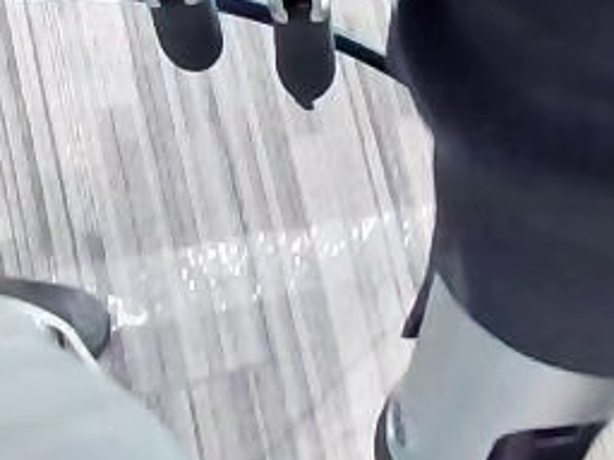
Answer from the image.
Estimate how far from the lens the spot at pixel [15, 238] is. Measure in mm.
approximately 556 mm

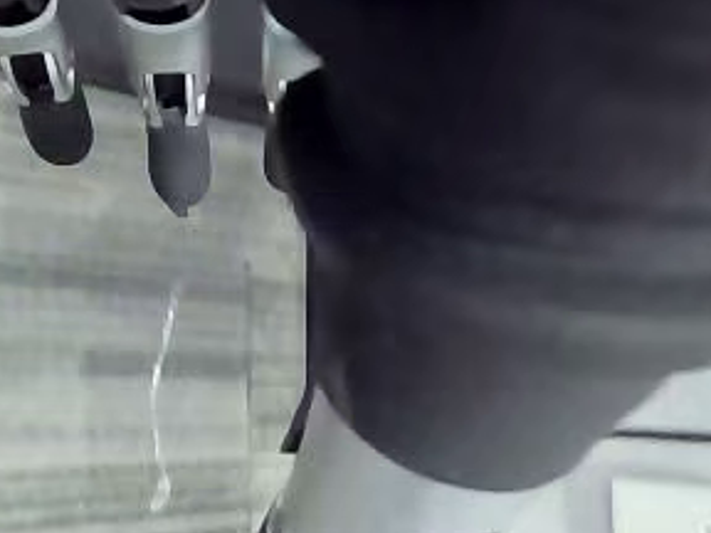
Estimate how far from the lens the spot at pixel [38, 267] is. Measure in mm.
approximately 575 mm

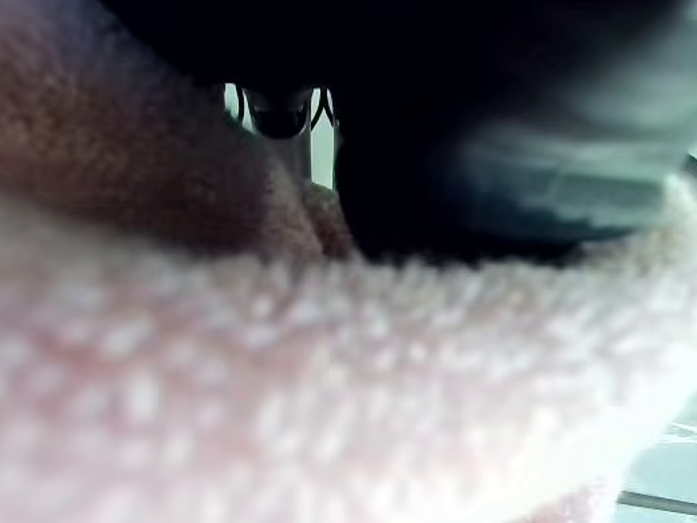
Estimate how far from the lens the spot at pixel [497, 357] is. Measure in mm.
approximately 78 mm

